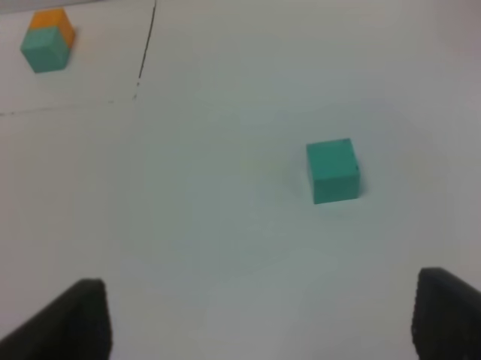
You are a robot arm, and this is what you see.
lateral move to align with the teal cube (centimetres): 8.4 to the right
tool tip to the teal cube along axis (centimetres): 26.5
